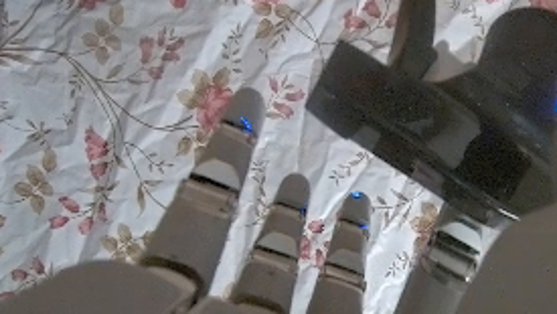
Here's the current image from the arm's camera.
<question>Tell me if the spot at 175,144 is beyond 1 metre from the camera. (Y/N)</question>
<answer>N</answer>
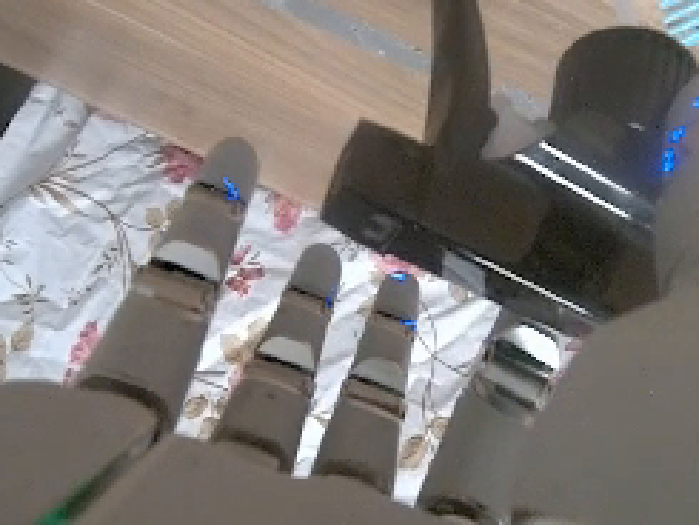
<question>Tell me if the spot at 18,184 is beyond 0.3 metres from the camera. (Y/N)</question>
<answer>Y</answer>
